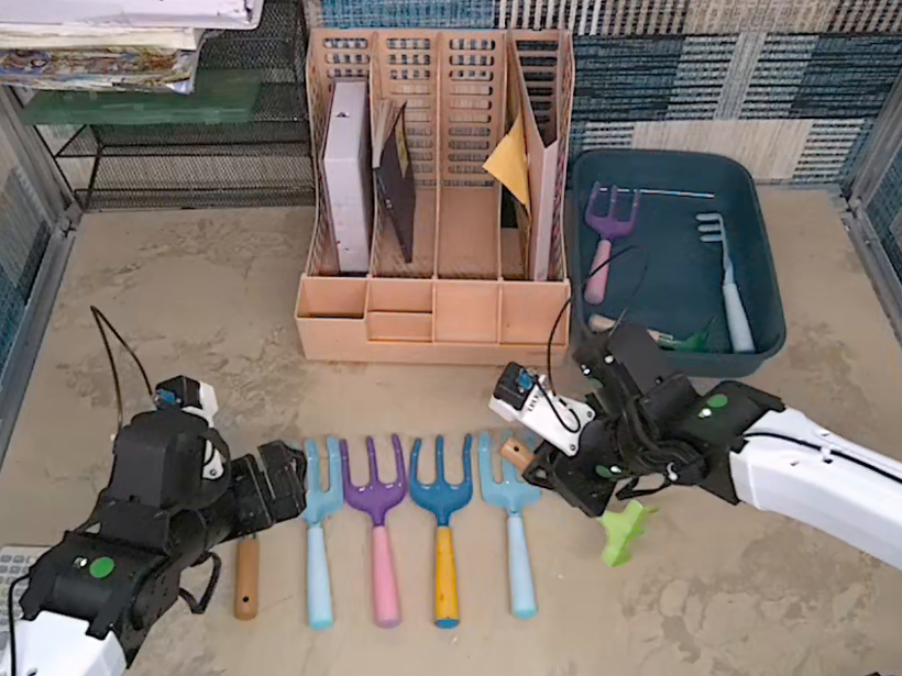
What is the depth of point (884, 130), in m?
1.172
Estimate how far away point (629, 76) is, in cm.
113.5
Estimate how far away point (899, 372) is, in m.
1.038
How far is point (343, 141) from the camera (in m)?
1.005
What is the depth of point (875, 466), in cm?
53.0
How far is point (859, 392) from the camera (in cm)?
102.7
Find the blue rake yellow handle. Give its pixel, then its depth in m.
(442, 499), 0.936 m
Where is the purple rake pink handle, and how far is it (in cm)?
(380, 499), 93.3 cm
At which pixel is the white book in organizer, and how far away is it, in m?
(348, 156), 0.986 m
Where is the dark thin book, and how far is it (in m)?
(395, 167), 1.130 m
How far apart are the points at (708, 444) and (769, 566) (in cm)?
38.1
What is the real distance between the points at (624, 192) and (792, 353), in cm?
32.9
